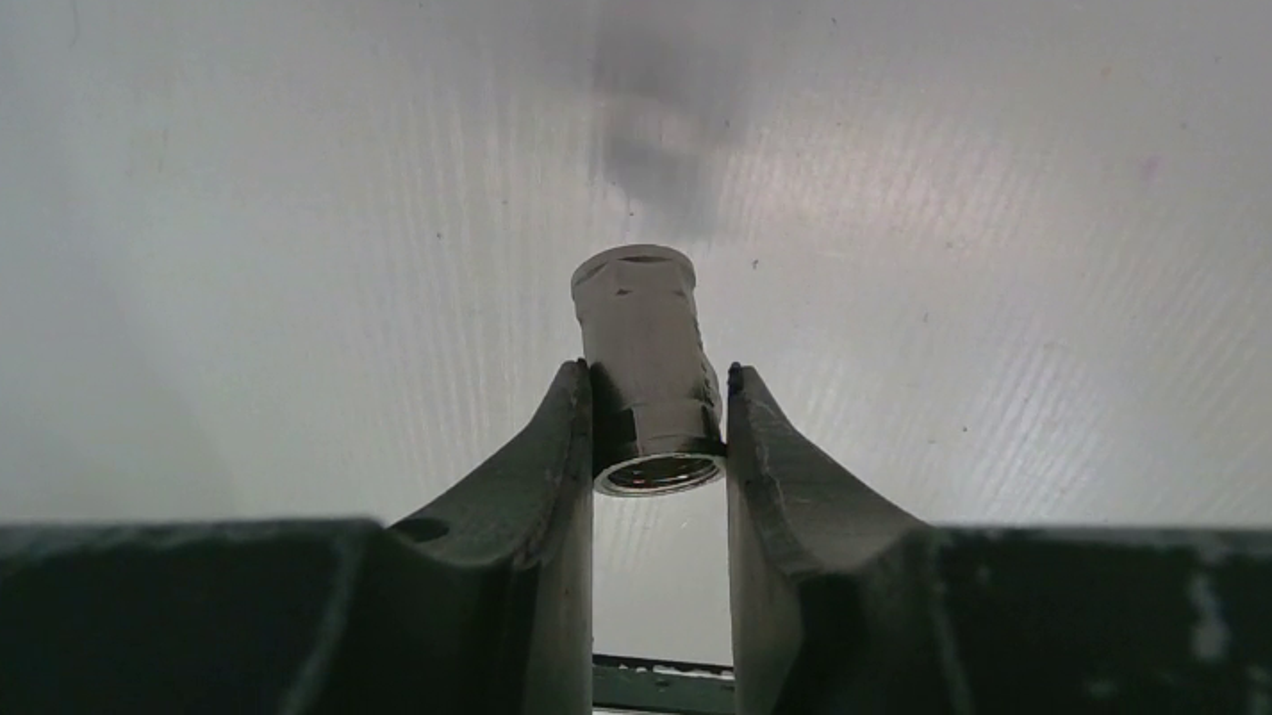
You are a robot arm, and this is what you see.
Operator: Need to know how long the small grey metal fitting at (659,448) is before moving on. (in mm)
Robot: 47 millimetres.
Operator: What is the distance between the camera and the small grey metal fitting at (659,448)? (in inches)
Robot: 5.0 inches.
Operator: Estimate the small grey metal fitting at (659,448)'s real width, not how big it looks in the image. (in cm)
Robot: 2.2 centimetres.
